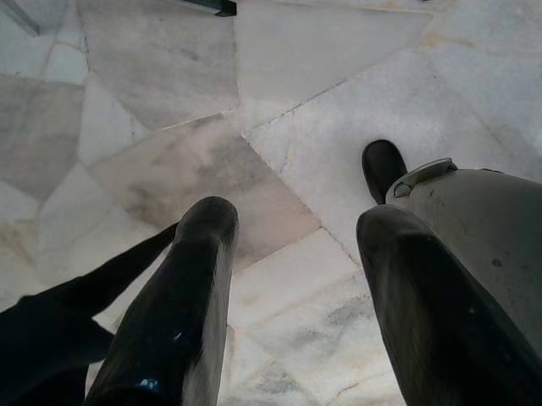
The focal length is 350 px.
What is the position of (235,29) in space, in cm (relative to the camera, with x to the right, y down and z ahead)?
(-6.9, -29.2, 58.8)

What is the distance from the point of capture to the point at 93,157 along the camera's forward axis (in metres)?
0.698

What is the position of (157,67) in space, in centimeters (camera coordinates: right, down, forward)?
(-22.1, -24.5, 63.4)

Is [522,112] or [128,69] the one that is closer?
[522,112]

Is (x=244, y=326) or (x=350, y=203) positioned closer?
(x=350, y=203)

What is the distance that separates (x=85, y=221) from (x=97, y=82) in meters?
0.292

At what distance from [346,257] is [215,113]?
1.208 ft

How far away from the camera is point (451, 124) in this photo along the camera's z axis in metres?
0.581

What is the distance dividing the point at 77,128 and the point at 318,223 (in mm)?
521

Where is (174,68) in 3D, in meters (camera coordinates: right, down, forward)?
(-0.188, -0.241, 0.629)

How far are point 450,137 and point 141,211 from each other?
60.5cm

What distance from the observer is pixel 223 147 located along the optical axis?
64.8cm

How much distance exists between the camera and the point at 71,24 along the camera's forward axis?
64.8cm

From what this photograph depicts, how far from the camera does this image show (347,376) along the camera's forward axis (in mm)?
733

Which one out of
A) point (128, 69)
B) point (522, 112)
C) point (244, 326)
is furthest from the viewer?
point (244, 326)

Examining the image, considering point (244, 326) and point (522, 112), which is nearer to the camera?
point (522, 112)

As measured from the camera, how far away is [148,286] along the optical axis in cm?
7.7

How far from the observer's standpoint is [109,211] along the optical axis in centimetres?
71.9

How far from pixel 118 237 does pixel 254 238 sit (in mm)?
299

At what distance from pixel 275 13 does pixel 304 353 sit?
662 millimetres

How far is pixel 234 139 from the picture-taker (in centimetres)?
64.1

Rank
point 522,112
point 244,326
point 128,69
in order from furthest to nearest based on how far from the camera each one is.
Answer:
point 244,326, point 128,69, point 522,112

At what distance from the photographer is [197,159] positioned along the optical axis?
662 millimetres
